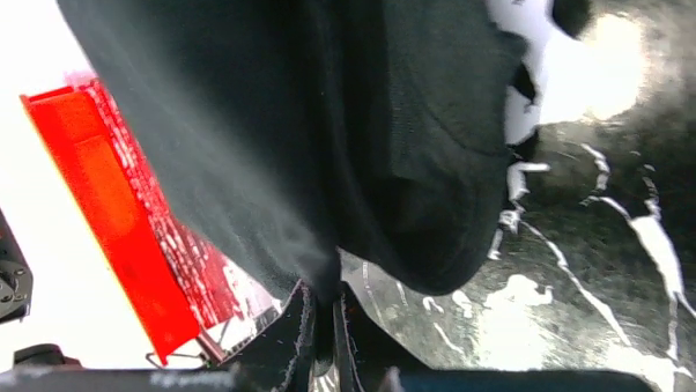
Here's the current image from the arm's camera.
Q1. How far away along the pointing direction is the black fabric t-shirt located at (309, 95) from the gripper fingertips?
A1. ~3.5 centimeters

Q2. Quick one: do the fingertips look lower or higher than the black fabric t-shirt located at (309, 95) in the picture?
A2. lower

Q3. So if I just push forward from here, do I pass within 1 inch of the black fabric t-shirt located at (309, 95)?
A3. no

